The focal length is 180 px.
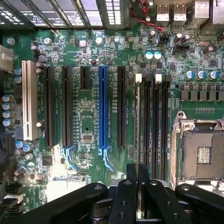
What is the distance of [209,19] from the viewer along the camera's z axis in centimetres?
17.6

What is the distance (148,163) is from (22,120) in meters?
0.15

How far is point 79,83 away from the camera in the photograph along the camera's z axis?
0.695 ft

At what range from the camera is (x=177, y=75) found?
20.4 cm

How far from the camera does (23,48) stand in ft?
0.70

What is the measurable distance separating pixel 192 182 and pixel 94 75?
16.7 centimetres

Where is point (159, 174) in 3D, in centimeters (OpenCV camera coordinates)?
(5.5, 7.2, 20.7)

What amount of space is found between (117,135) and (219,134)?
117mm

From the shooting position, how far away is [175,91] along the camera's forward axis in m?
0.20

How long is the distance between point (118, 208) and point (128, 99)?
5.57 inches

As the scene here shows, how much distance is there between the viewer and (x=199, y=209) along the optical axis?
0.09 metres

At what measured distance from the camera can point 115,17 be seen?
0.18 metres

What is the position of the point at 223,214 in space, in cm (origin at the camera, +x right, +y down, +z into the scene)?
(5.0, 4.6, 7.8)

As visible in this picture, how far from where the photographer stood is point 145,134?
0.21 meters

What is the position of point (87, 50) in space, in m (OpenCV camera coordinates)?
(-0.028, -0.069, 0.210)

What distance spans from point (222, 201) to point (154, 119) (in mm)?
126

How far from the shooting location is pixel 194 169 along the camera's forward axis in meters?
0.20

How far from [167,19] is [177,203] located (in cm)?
17.6
